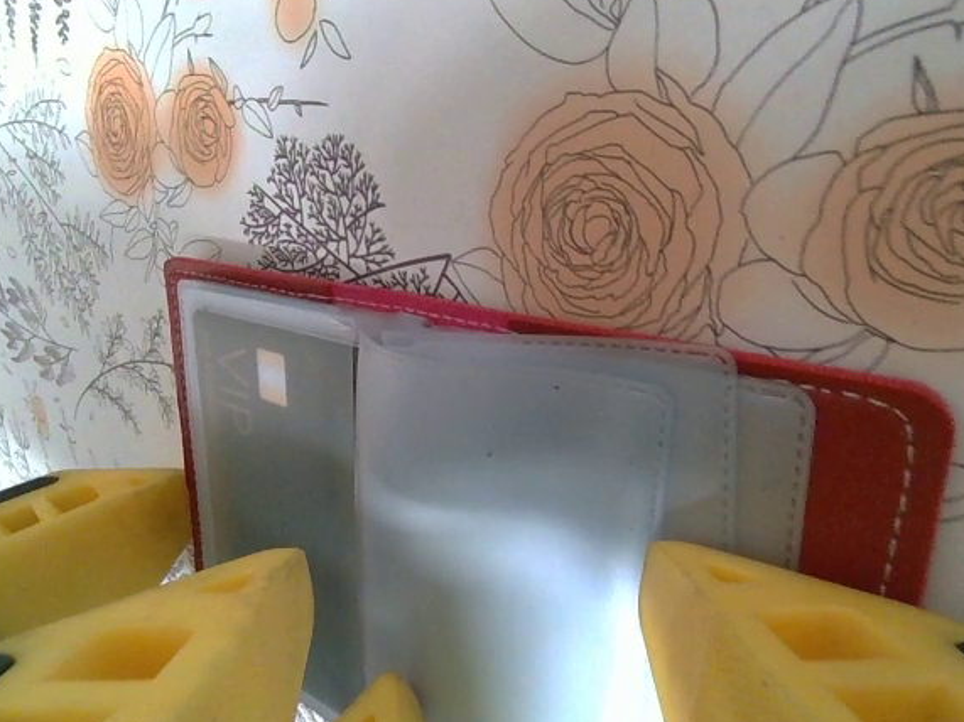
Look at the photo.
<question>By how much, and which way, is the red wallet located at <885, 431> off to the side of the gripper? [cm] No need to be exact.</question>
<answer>right by 5 cm</answer>
